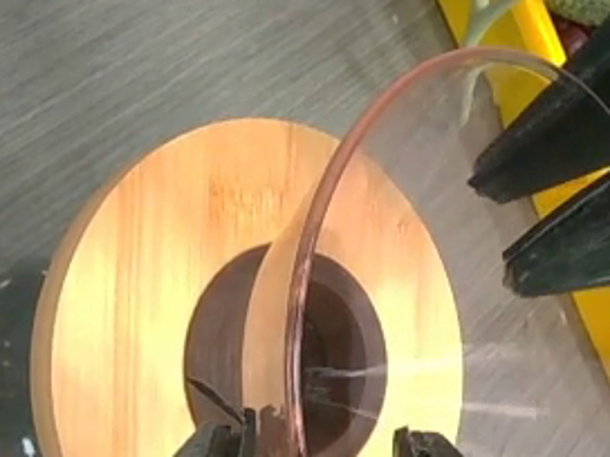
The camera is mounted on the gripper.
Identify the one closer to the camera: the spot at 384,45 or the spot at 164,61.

spot at 164,61

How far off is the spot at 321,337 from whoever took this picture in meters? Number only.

0.195

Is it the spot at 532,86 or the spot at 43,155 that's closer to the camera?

spot at 532,86

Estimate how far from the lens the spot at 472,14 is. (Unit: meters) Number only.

0.392

